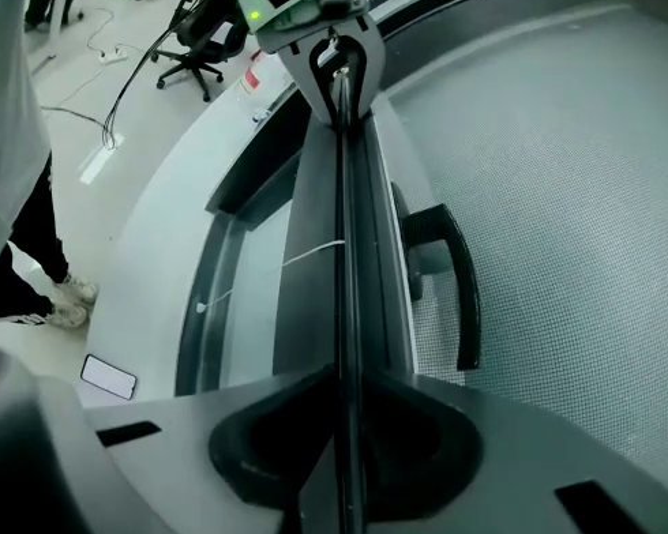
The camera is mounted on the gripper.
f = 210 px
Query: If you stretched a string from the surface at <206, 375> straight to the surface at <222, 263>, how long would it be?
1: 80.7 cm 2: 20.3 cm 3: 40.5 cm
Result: 3
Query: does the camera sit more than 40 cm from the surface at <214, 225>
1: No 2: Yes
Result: 2
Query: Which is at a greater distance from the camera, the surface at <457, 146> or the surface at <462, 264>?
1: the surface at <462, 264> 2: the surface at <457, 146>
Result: 2
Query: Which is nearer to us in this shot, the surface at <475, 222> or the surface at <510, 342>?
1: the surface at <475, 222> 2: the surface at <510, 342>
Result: 2
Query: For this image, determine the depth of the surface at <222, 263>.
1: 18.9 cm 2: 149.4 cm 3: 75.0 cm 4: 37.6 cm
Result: 3
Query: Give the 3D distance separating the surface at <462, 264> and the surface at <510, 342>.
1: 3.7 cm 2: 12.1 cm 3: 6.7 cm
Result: 3
